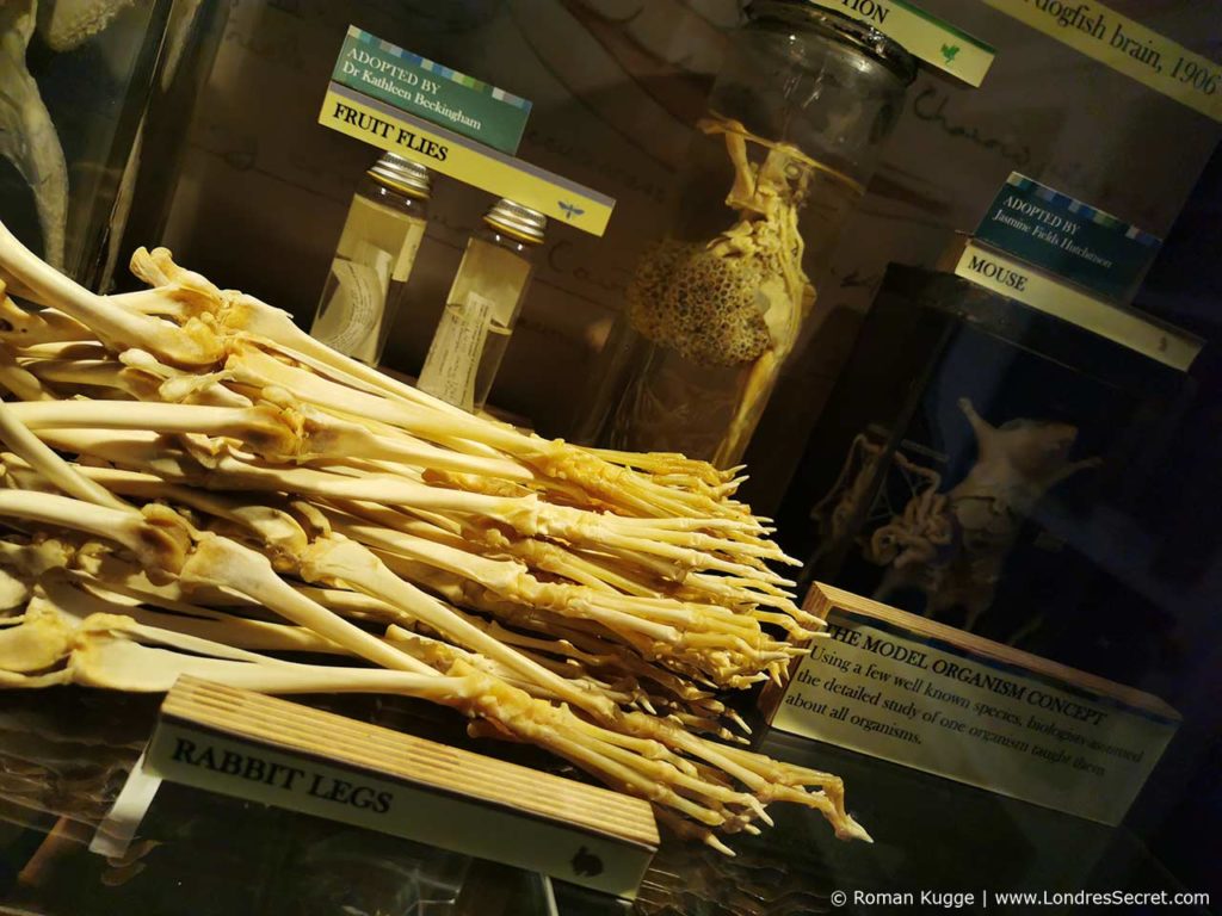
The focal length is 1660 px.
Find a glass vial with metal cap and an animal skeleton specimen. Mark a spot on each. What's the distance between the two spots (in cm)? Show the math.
Glass vial with metal cap: pixel (482, 305), depth ≈ 53.4 cm
Animal skeleton specimen: pixel (734, 280), depth ≈ 52.8 cm
Difference in the image plane ≈ 8.1 cm
Depth difference = 53.4 − 52.8 = 0.6 cm
Straight-line distance = √(difference in the image plane² + depth difference²) = √(8.1² + 0.6²) = 8.1 cm
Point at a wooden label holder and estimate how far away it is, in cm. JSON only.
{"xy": [399, 784], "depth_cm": 39.3}
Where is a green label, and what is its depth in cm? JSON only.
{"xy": [431, 92], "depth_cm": 49.9}
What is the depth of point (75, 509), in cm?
40.0
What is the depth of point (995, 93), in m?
0.60
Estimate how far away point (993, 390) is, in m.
0.54
